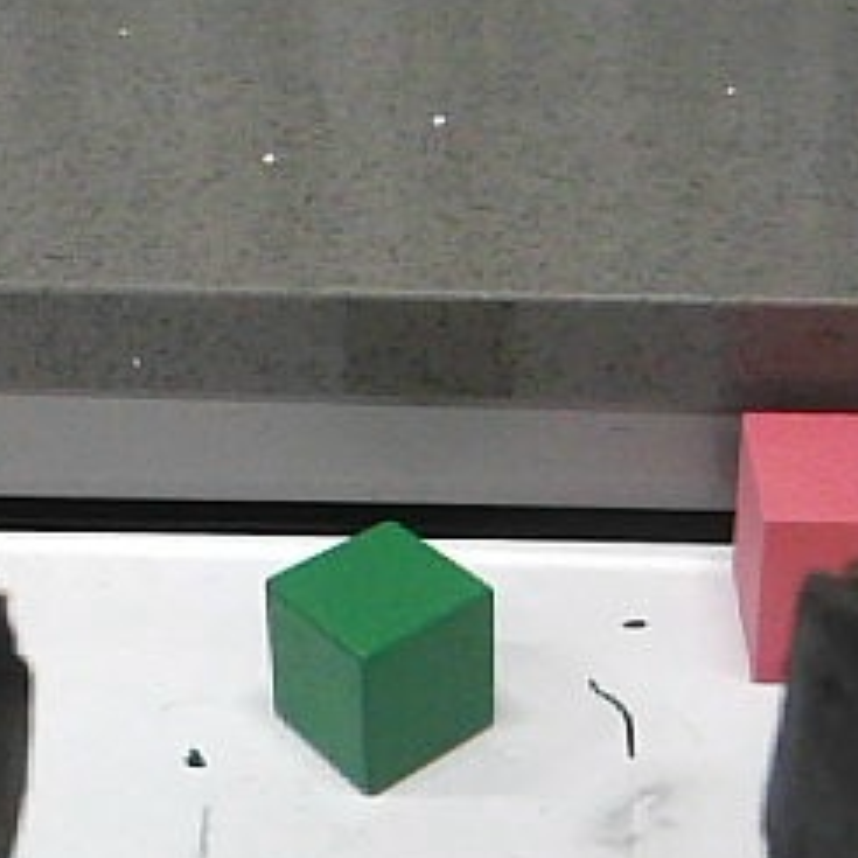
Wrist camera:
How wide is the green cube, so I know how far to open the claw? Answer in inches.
2.5
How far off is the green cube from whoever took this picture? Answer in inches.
18.3
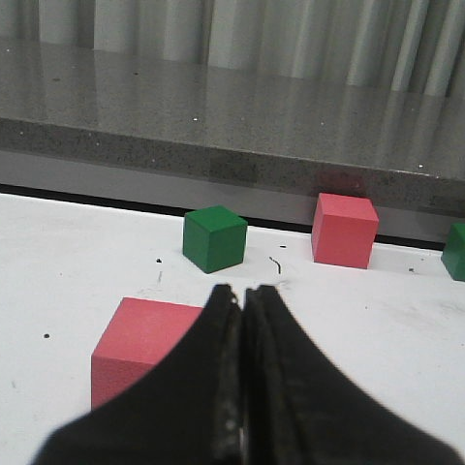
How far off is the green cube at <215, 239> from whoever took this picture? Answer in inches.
18.4
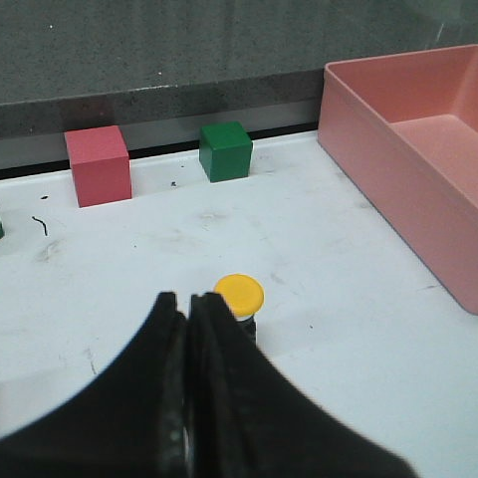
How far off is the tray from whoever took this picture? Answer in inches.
17.4
